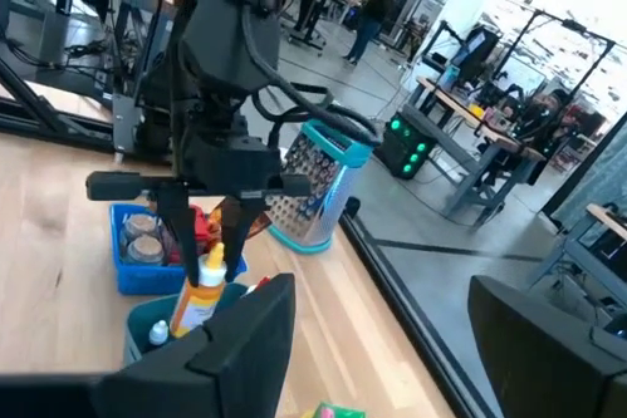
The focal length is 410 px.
Distance from the fingertips to the orange bottle: 11.9 in.
Measured from the fingertips, the small jar seen at (x=145, y=249) is 17.0 in away.
To reach the blue basket seen at (x=142, y=280), the hand has to go left.
Measured from the camera, the blue basket seen at (x=142, y=280) is 18.3 in away.
